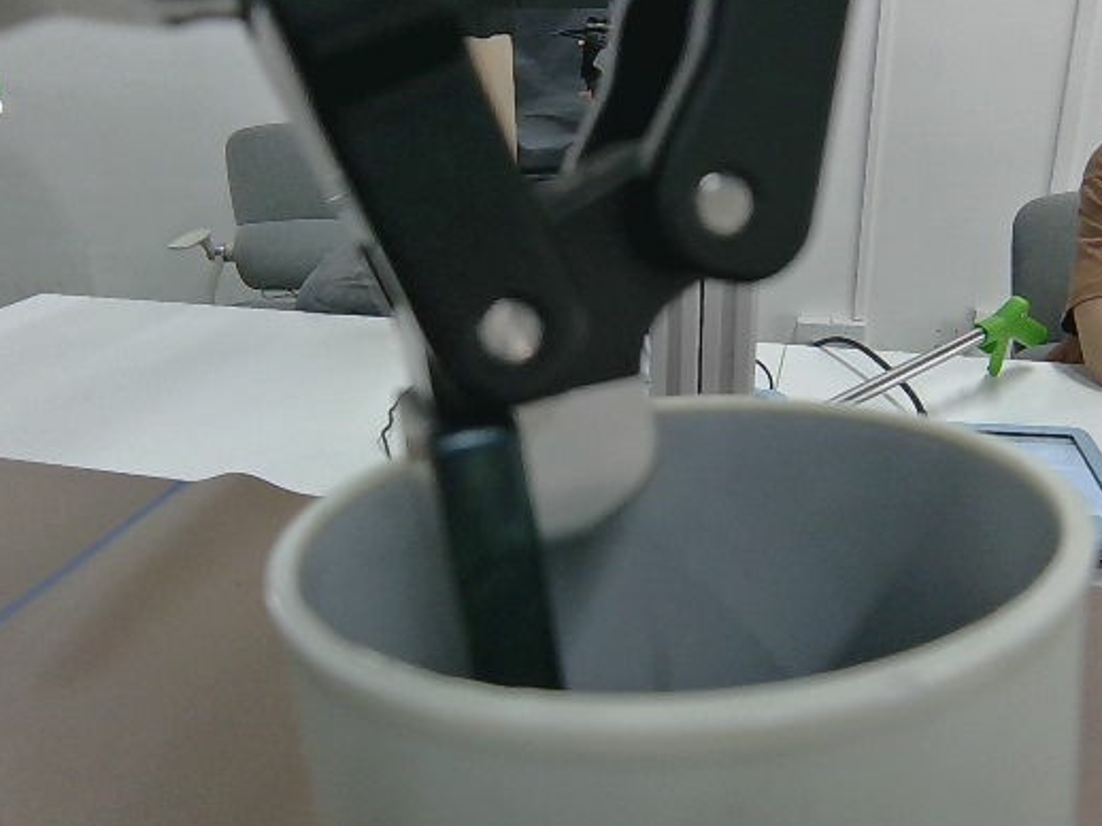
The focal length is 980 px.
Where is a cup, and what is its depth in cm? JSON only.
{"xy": [822, 635], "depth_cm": 14.1}
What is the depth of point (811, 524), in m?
0.140
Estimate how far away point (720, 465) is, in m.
0.142
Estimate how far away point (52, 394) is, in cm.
118.9
